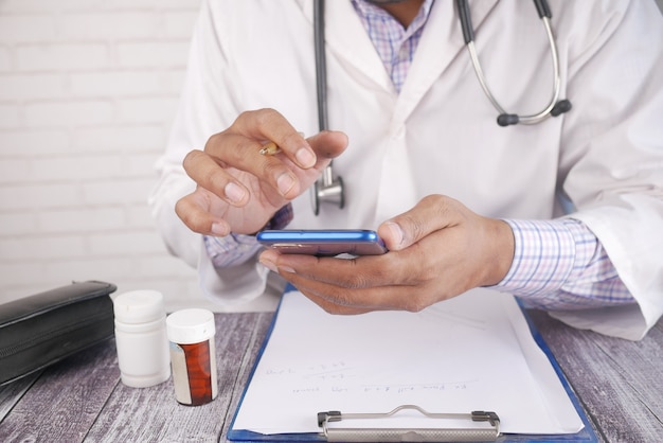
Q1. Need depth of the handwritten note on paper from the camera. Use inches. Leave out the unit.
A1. 31.3

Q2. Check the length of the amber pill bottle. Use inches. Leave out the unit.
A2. 2.8

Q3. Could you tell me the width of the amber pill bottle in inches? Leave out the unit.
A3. 1.3

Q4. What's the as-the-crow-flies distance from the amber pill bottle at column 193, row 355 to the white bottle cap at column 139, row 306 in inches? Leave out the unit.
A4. 2.5

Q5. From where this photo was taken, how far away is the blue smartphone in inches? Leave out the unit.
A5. 27.1

